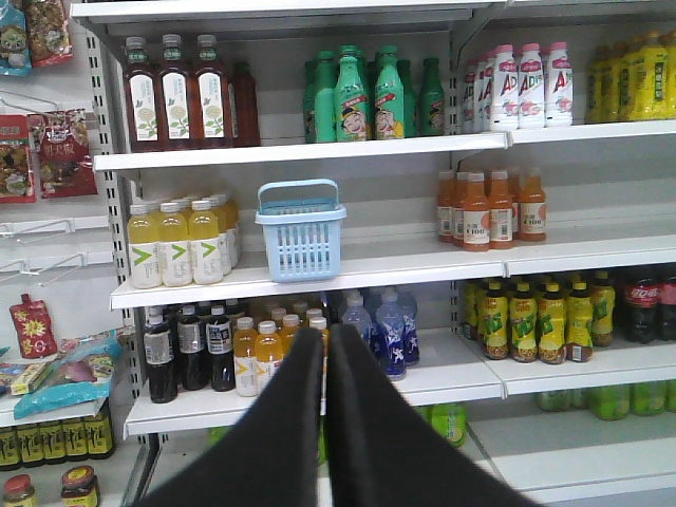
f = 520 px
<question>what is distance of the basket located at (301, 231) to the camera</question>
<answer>1099 mm</answer>
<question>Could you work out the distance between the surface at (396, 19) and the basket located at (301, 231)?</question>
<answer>567 mm</answer>
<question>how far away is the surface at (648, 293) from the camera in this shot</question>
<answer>1390 mm</answer>
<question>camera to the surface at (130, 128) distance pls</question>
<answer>1117 mm</answer>
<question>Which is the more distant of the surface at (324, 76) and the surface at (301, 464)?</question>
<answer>the surface at (324, 76)</answer>
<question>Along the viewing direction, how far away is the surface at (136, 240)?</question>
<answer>1124 mm</answer>
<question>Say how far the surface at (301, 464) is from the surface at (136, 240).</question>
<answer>1132 mm</answer>
